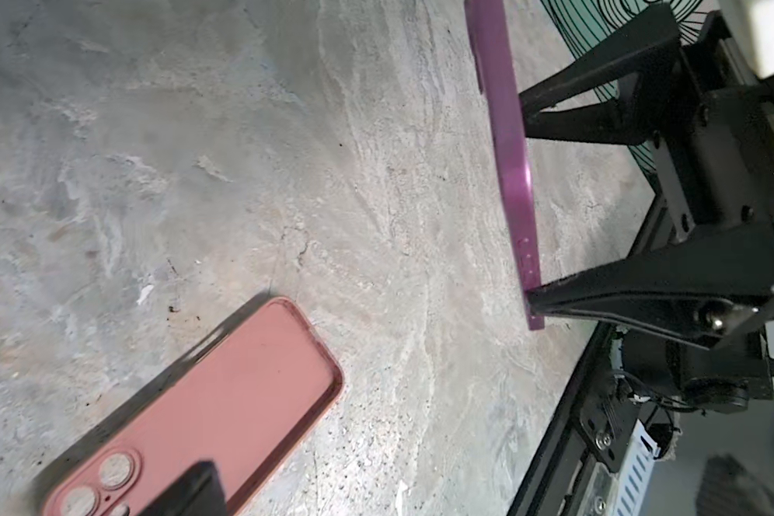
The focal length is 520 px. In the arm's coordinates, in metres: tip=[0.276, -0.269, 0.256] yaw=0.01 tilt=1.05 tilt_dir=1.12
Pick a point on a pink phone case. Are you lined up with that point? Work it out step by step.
Pink phone case: pixel (256, 392)
Spot straight below the gripper: (159, 457)
Gap right in the picture: about 0.045 m
Gap up in the picture: about 0.032 m
Picture right, in the arm's axes = (cos(yaw), sin(yaw)) = (cos(0.01), sin(0.01)) = (1.000, 0.010)
Picture up, in the arm's axes = (-sin(yaw), cos(yaw)) = (-0.010, 1.000)
Move = gap right * picture right + gap up * picture up = 0.045 * (1.000, 0.010) + 0.032 * (-0.010, 1.000) = (0.045, 0.032) m
Goal = tip + move = (0.276, -0.269) + (0.045, 0.032) = (0.321, -0.237) m
Distance to move = sqrt(0.045^2 + 0.032^2) = 0.055 m
Lined up (within 0.02 m)? 0.055 >= 0.02, so no
